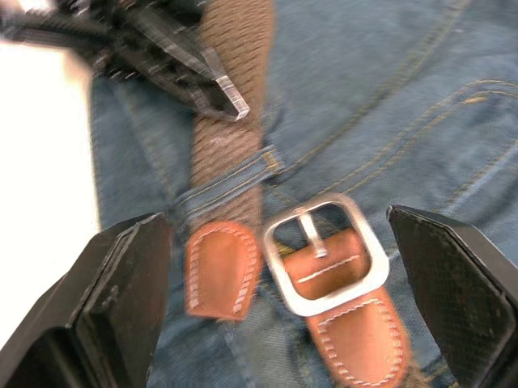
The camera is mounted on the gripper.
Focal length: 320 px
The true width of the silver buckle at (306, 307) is 4.6 cm.
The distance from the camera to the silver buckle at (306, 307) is 12.1 cm.
